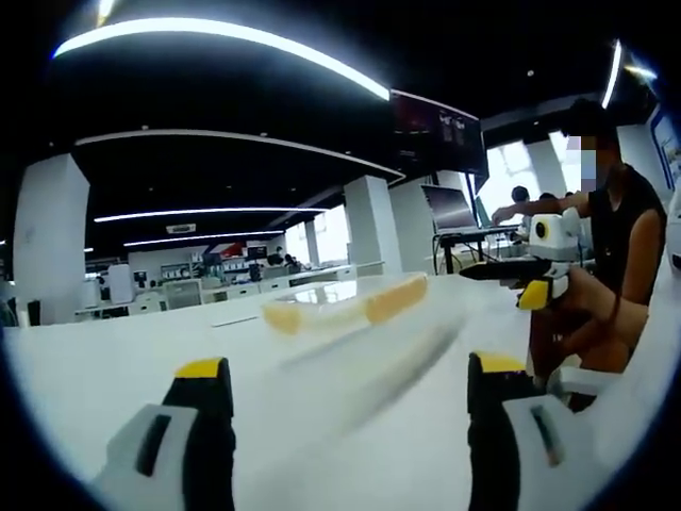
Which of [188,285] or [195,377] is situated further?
[188,285]

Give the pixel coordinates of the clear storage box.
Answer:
[346,303]

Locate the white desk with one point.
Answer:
(96,363)

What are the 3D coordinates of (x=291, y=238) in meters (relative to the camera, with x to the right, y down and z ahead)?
(-1.394, -0.395, 5.609)

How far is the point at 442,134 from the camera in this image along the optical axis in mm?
864

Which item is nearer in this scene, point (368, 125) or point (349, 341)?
point (349, 341)

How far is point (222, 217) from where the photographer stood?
491.9cm

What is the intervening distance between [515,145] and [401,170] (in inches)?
101.08

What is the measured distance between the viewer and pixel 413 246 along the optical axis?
4.76 meters

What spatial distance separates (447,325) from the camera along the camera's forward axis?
0.27m

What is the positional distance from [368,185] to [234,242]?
373.2 centimetres

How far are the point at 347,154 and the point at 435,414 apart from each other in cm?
373.4

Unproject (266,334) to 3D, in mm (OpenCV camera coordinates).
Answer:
(-138, 139, 357)

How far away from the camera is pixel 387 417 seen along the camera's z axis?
11.6 cm

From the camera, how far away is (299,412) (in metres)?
0.13

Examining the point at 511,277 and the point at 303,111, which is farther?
the point at 303,111

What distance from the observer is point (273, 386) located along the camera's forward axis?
17.5cm

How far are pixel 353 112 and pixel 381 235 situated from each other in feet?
7.75

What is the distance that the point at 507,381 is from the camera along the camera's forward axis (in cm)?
6.1
